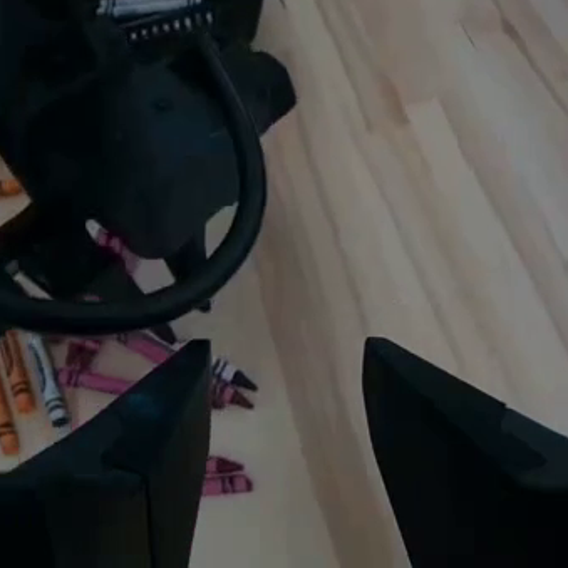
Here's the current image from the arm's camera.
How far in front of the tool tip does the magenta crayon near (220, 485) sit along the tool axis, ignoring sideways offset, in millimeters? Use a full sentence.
In the pointing direction, the distance still to close between the jaws and the magenta crayon near (220, 485) is 115 millimeters.
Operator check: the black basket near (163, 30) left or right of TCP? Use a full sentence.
The black basket near (163, 30) is positioned to the gripper's left.
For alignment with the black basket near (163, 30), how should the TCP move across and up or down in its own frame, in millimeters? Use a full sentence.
To line the gripper up with the black basket near (163, 30) in its own frame, it should move 58 millimeters left and 75 millimeters up.
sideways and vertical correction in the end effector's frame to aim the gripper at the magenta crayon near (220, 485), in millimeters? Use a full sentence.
To center the magenta crayon near (220, 485) on the tool axis, the gripper moves 20 millimeters left and 136 millimeters down.
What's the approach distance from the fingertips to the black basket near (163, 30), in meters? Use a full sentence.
Along the gripper's pointing direction, the black basket near (163, 30) lies ahead of the fingertips by 0.272 meters.
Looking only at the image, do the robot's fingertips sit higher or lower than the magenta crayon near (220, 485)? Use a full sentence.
The robot's fingertips are higher in the image.
